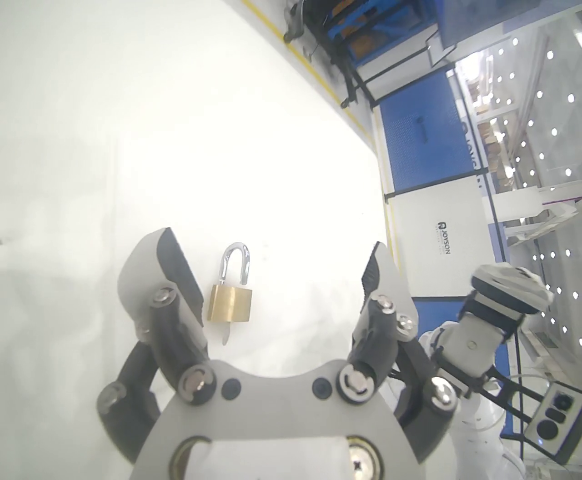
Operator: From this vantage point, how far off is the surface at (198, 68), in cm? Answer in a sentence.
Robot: In camera coordinates, the surface at (198, 68) has a depth of 23 centimeters.
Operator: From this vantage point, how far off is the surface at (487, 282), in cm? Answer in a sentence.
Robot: In camera coordinates, the surface at (487, 282) has a depth of 19 centimeters.
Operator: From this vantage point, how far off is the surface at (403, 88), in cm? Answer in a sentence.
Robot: In camera coordinates, the surface at (403, 88) has a depth of 298 centimeters.
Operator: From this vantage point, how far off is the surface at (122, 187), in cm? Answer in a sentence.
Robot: In camera coordinates, the surface at (122, 187) has a depth of 17 centimeters.
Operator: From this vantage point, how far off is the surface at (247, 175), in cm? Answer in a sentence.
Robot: In camera coordinates, the surface at (247, 175) has a depth of 27 centimeters.
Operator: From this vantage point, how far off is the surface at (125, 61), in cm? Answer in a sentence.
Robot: In camera coordinates, the surface at (125, 61) has a depth of 18 centimeters.
